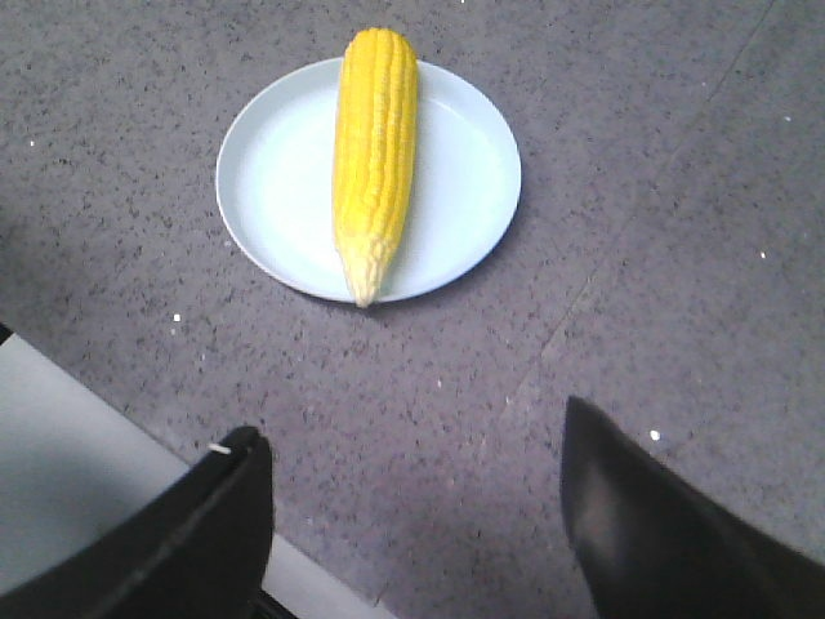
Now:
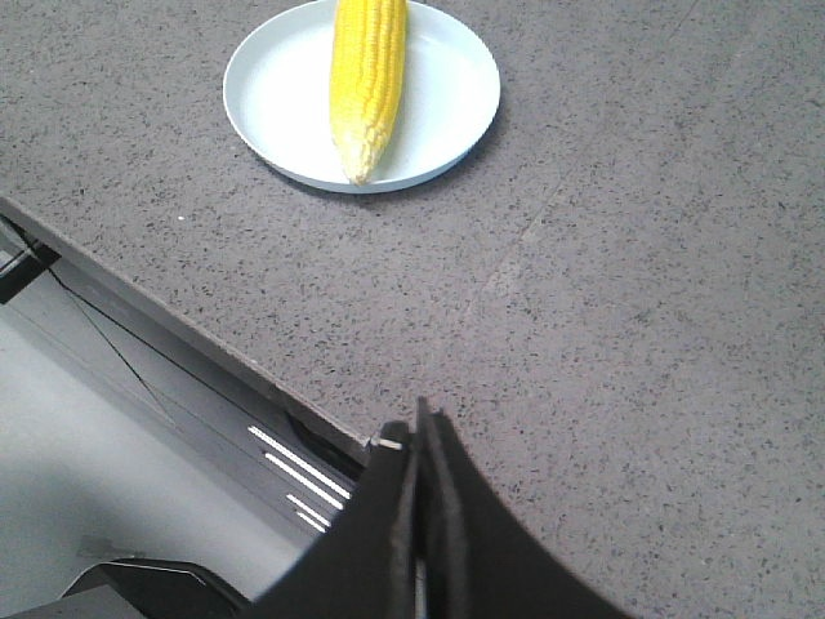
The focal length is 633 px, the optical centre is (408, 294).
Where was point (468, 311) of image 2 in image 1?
[483, 445]
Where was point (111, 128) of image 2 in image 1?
[95, 219]
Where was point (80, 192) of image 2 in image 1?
[64, 300]
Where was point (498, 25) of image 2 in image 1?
[519, 81]
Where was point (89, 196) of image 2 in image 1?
[74, 305]
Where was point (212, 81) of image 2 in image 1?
[204, 158]
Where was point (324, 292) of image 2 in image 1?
[327, 421]
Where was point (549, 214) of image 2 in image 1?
[572, 324]
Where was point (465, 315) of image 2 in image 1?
[480, 449]
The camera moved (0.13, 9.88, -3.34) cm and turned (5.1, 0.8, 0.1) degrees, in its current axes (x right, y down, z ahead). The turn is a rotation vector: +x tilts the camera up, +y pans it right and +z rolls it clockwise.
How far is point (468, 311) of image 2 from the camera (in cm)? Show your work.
Same point in image 1: (483, 445)
Lens distortion: small
Without the rotation = (483, 445) rotated by (-5.1, -0.8, -0.1) degrees = (476, 506)
Parallax in y = 506 - 311 = 195 px
Pixels from centre = 506 - 294 = 212 px
Depth = (focal length * move down - pixels from centre * move ahead) / parallax = (633 * 9.88 - 212 * (-3.34)) / 195 = (6254.04 - (-708.08)) / 195 = 6962.12 / 195 = 35.7 cm
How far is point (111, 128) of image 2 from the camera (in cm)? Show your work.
Same point in image 1: (95, 219)
Lens distortion: small
Without the rotation = (95, 219) rotated by (-5.1, -0.8, -0.1) degrees = (86, 276)
Parallax in y = 276 - 128 = 148 px
Pixels from centre = 276 - 294 = -18 px
Depth = (focal length * move down - pixels from centre * move ahead) / parallax = (633 * 9.88 - (-18) * (-3.34)) / 148 = (6254.04 - 60.12) / 148 = 6193.92 / 148 = 41.9 cm
